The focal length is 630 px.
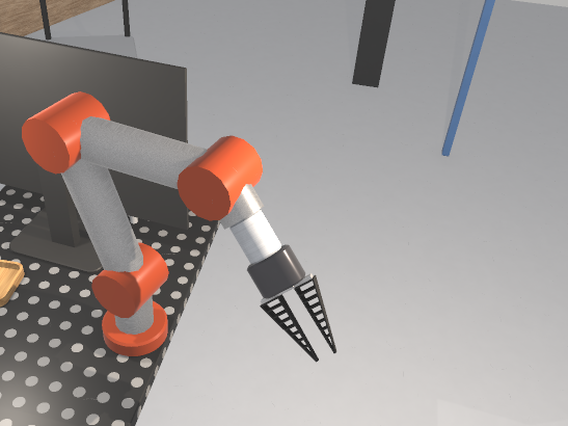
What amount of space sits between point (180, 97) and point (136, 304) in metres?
0.359

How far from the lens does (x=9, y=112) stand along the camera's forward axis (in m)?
1.184

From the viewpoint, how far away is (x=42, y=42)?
3.514ft

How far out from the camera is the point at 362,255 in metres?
2.646

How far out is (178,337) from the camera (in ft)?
7.236

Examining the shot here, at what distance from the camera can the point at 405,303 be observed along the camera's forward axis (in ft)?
8.007

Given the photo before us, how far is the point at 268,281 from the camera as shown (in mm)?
926

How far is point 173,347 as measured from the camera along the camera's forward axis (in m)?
2.167

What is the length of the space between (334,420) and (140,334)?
3.511 feet

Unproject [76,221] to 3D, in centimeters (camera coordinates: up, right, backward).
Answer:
(-1.9, -44.0, -130.3)

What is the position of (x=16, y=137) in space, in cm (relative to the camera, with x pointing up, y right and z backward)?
(15.0, -53.2, -121.7)

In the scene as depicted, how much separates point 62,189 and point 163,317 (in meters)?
0.333

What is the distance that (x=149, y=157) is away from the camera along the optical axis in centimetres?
90.8

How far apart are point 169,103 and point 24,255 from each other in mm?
500

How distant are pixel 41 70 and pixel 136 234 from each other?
1.407 feet

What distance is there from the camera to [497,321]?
7.910ft

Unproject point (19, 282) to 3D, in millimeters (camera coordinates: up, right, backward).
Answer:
(-140, -536, -1236)
